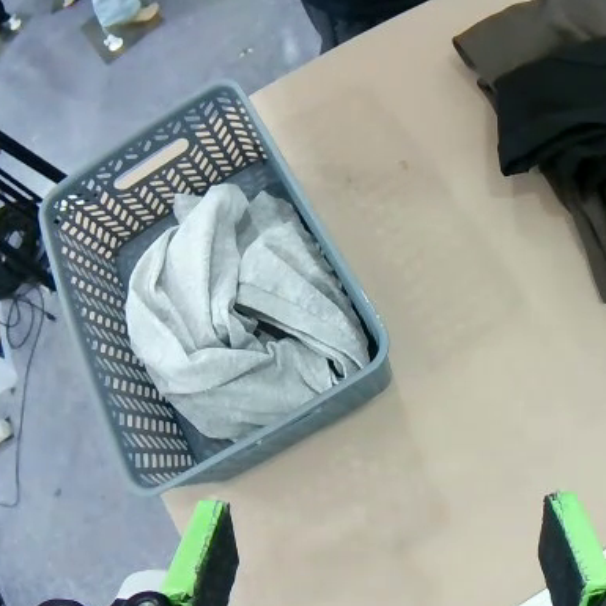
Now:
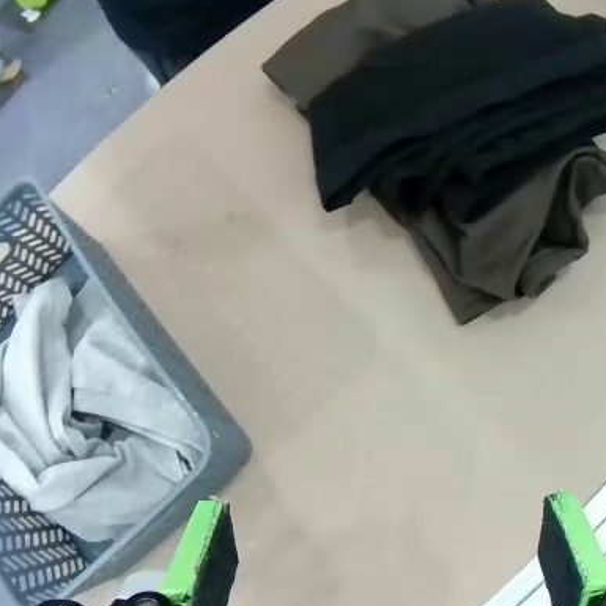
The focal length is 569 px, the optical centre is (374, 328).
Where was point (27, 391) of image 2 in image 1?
[193, 275]
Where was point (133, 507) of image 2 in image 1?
[272, 407]
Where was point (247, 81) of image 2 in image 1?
[432, 50]
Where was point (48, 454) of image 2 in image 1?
[201, 337]
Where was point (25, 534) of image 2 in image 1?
[146, 418]
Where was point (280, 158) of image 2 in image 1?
[458, 124]
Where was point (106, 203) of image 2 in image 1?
[281, 131]
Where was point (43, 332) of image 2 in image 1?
[217, 226]
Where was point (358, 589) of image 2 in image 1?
[464, 529]
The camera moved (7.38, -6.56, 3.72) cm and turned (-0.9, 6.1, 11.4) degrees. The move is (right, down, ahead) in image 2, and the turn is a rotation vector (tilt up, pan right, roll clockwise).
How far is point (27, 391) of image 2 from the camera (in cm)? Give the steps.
In image 1: (193, 275)
Lens distortion: too large to triangulate
Depth ≈ 39.5 cm
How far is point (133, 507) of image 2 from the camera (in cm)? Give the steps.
In image 1: (272, 407)
Lens distortion: too large to triangulate
Depth ≈ 41.4 cm
